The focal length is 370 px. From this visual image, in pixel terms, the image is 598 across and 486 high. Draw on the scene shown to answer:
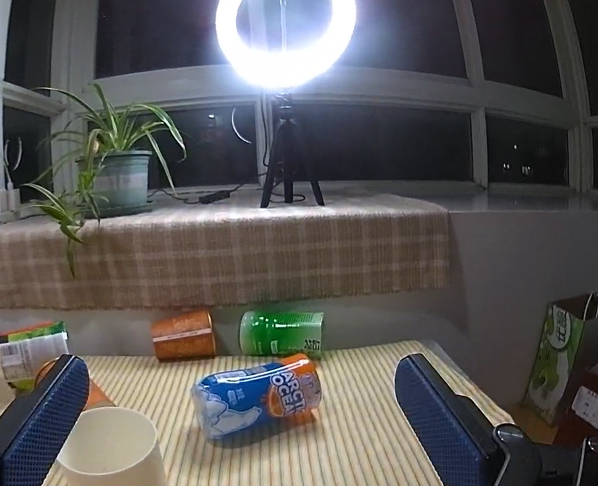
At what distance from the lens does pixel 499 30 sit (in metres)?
1.277

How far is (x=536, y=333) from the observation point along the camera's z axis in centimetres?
64.5

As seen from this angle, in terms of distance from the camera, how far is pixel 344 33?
531 millimetres

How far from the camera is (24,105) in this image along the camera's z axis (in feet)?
2.605

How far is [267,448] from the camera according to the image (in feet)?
1.024

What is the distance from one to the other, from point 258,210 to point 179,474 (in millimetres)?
395

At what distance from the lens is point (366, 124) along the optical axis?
1.302m

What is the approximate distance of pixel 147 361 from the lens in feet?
1.536

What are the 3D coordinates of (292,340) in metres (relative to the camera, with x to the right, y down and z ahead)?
(-0.007, 0.130, 0.480)

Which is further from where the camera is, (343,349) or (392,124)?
(392,124)

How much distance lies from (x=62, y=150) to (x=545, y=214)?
1400 mm

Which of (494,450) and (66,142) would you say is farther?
(66,142)

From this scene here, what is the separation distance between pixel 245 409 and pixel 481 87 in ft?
4.965

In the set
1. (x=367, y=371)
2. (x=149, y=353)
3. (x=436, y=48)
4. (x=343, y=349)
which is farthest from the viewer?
(x=436, y=48)

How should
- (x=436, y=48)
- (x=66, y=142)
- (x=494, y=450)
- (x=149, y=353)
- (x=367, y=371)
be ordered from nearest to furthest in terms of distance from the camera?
(x=494, y=450) → (x=367, y=371) → (x=149, y=353) → (x=66, y=142) → (x=436, y=48)

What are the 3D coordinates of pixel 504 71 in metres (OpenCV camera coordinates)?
(0.937, -0.742, 1.311)

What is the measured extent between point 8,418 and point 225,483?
262mm

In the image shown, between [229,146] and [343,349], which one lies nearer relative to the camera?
[343,349]

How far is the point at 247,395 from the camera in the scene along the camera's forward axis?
31.9 cm

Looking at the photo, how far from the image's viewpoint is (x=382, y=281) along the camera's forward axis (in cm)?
55.6

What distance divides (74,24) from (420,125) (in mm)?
1371

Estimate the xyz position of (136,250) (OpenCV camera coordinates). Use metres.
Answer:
(-0.232, 0.010, 0.491)

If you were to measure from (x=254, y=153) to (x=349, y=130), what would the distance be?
1.166 feet
